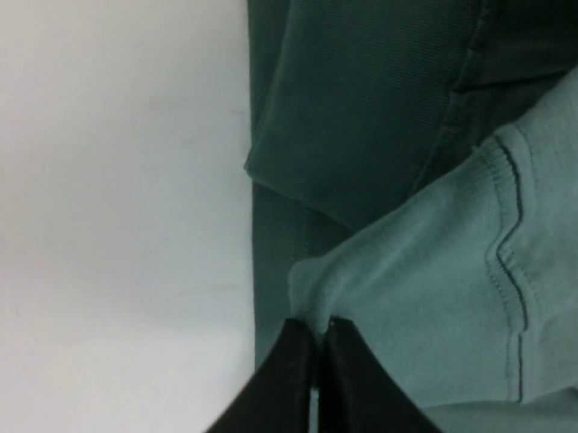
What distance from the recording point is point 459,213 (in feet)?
0.516

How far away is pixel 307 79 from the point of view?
179 mm

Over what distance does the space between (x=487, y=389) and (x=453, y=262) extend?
0.196ft

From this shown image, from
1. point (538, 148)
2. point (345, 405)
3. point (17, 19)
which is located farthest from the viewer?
point (17, 19)

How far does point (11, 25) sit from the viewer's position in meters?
0.194

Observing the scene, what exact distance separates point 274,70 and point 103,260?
0.330 ft

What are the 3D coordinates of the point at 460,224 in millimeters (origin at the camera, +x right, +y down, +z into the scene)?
(50, 2, 158)

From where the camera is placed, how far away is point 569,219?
0.548 ft

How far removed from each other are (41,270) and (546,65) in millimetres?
199

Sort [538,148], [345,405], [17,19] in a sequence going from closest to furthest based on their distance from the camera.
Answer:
[345,405], [538,148], [17,19]

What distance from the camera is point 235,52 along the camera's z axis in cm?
18.4

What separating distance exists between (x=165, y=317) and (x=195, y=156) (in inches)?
2.66

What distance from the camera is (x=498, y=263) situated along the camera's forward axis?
0.558 feet

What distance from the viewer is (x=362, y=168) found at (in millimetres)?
186

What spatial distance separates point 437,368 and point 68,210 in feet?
0.484

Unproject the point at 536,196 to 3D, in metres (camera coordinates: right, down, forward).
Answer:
(0.074, -0.006, 0.161)

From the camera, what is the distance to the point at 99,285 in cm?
21.9

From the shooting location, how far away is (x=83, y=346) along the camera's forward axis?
229mm

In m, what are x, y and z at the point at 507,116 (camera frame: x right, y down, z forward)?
(0.070, -0.032, 0.173)

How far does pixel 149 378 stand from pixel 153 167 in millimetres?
90

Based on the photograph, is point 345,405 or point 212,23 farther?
point 212,23

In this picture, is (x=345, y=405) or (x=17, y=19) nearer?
(x=345, y=405)

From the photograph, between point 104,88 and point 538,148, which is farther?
point 104,88
